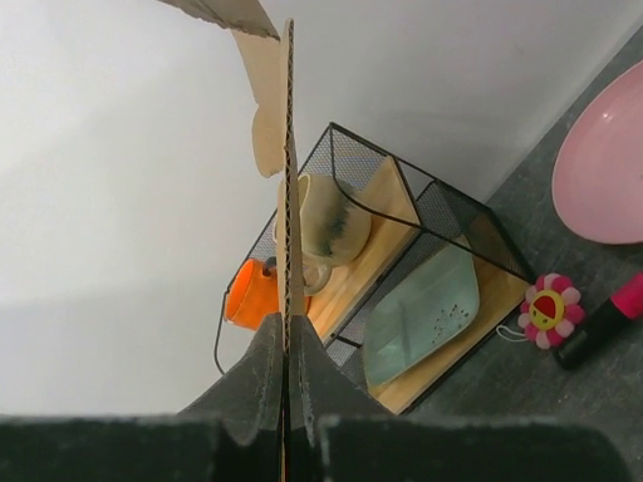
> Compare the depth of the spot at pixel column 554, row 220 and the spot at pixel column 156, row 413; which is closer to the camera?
The spot at pixel column 554, row 220.
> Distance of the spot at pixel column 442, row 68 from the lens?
0.601 m.
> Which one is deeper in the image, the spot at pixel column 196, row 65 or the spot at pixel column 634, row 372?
The spot at pixel column 196, row 65.
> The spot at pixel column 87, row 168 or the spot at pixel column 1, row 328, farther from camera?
The spot at pixel column 1, row 328.
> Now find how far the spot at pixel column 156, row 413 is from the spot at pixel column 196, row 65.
0.656 m.
